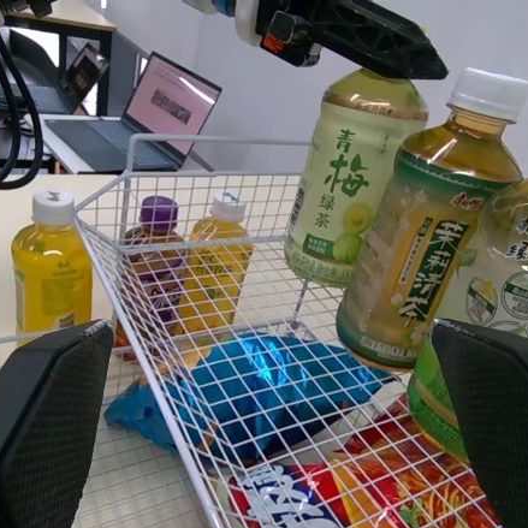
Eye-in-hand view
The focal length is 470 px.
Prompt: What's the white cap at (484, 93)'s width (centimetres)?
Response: 1.6 cm

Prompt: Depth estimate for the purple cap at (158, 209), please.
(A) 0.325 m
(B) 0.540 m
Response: (A) 0.325 m

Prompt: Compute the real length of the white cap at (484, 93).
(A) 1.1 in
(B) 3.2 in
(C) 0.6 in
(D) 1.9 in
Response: (A) 1.1 in

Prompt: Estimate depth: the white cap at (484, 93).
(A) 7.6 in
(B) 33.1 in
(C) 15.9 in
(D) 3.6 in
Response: (A) 7.6 in

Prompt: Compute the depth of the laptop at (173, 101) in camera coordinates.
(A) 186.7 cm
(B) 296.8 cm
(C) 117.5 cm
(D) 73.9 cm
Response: (C) 117.5 cm

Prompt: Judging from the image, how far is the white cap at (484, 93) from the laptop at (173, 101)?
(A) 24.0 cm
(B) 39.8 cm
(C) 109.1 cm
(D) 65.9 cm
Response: (C) 109.1 cm

